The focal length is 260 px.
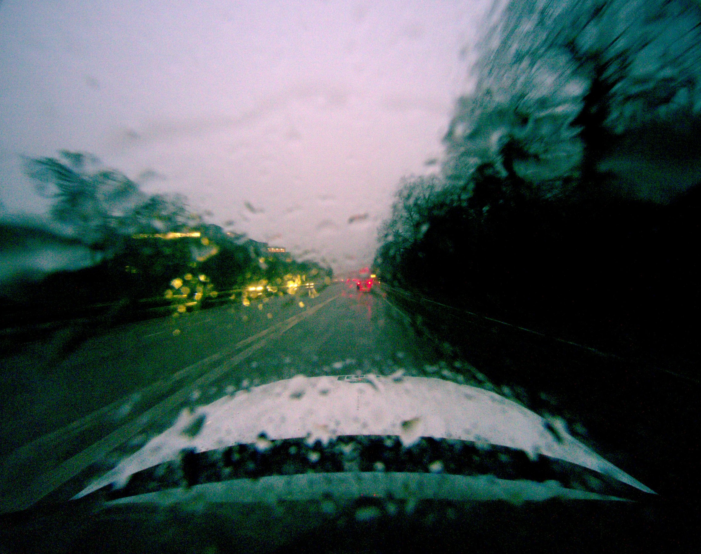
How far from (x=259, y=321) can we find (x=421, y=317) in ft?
20.0

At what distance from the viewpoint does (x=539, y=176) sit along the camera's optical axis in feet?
12.2

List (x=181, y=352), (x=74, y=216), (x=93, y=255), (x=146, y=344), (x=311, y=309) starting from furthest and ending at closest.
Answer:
(x=93, y=255) → (x=74, y=216) → (x=311, y=309) → (x=146, y=344) → (x=181, y=352)

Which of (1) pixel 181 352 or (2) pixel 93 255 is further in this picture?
(2) pixel 93 255

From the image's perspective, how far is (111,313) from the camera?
37.7 ft

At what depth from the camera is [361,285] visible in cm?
2742

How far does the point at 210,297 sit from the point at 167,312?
13.6ft

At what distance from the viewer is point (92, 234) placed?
31.7 meters

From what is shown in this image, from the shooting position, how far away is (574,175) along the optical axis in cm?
355

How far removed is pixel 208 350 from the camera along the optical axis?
571cm

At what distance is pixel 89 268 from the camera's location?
31861 mm

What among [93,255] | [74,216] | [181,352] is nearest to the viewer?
[181,352]

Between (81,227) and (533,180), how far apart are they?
4342 cm

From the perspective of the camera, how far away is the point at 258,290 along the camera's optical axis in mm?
51907

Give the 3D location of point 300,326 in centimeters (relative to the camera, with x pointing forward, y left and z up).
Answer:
(850, 178, -163)

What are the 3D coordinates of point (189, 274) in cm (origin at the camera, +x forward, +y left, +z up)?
(4226, 2677, 9)

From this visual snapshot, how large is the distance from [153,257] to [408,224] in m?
38.6

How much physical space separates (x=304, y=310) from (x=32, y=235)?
134 feet

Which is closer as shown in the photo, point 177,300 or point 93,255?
point 177,300

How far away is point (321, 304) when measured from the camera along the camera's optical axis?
51.7 ft

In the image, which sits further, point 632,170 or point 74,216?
point 74,216

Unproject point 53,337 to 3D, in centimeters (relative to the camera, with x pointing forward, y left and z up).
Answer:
(897, 1034, -211)

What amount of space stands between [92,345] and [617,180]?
11.3 meters
